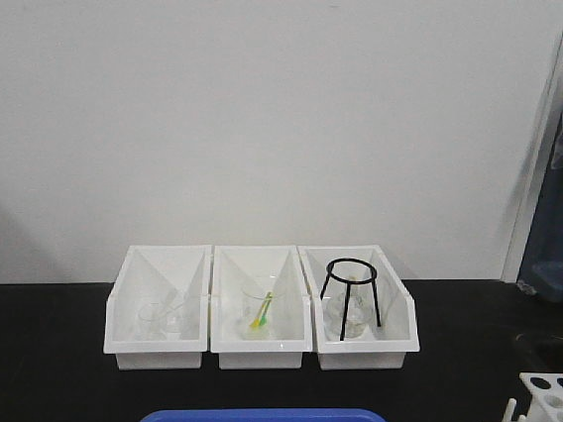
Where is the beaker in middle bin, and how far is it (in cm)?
(258, 299), 93.6 cm
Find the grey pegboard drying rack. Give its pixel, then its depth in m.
(542, 269), 0.968 m
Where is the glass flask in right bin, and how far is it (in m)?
(359, 322), 0.858 m
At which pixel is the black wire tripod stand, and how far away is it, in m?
(341, 260), 0.914 m
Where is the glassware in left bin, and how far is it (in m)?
(156, 320), 0.875 m
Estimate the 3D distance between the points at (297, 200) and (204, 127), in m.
0.226
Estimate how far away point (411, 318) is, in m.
0.757
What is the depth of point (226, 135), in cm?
89.4
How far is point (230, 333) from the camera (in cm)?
86.0
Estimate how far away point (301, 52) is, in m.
0.837
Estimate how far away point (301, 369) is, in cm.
77.0
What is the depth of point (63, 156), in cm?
90.3
